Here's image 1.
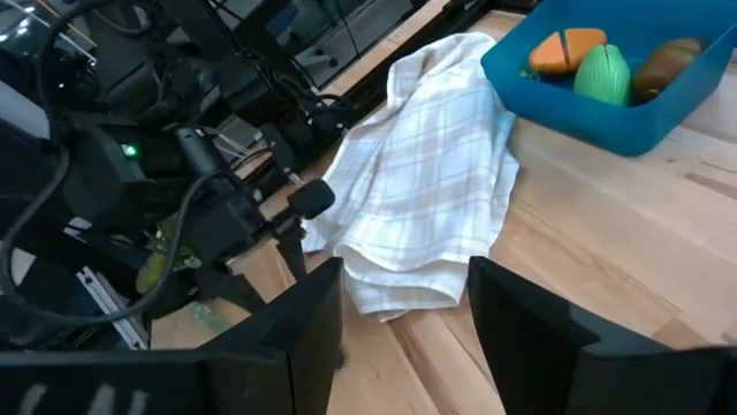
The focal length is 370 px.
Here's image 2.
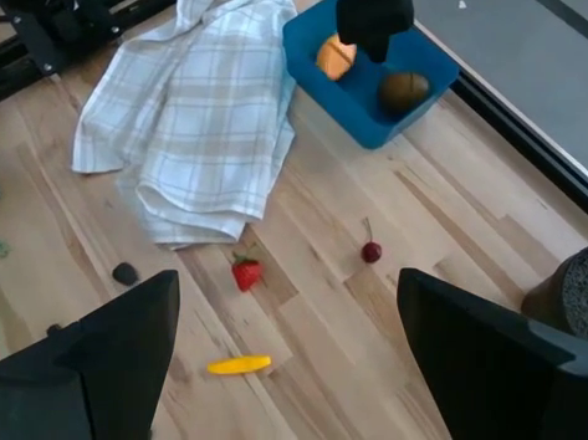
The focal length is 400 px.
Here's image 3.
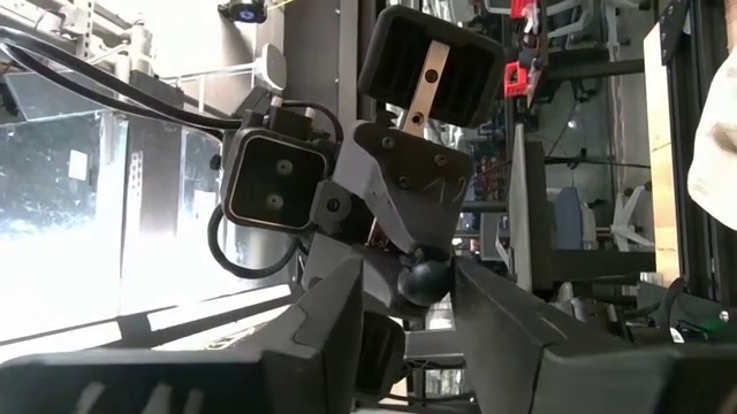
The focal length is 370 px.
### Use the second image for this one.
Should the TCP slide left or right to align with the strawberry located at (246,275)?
Left

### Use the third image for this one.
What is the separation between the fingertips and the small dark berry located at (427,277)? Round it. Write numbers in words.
One centimetre

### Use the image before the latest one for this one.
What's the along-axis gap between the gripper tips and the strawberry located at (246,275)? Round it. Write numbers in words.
Twenty-eight centimetres

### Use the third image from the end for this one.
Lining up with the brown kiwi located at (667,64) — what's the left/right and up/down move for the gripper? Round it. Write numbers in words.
Right: twenty-three centimetres, up: six centimetres

